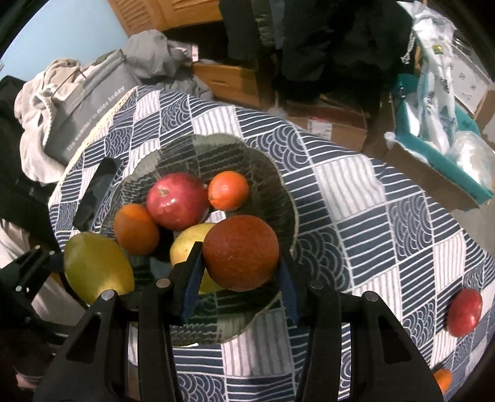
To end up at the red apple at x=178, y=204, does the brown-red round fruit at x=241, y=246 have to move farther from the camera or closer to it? Farther
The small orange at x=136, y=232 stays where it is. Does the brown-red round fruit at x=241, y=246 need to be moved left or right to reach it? Left
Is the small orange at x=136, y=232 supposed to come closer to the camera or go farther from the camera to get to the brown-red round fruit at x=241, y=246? Closer
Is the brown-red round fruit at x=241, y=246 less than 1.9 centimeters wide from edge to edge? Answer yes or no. No
